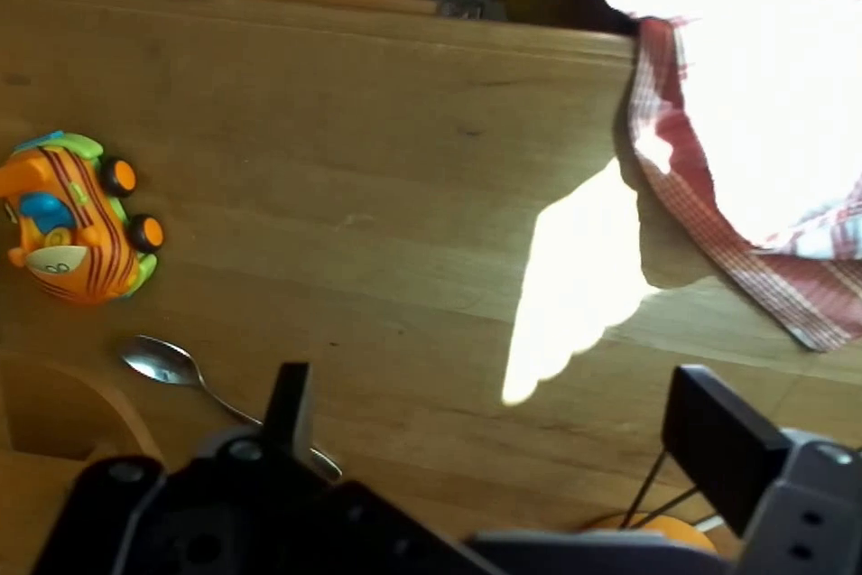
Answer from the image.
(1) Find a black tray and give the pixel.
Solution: Not in view.
(2) How wide does the hand have to open to take the toy car, in centimetres? No need to be exact.
Solution: 10 centimeters.
(3) At which pixel can you see a spoon, and how far away, in centimetres?
Solution: (163, 360), 53 centimeters
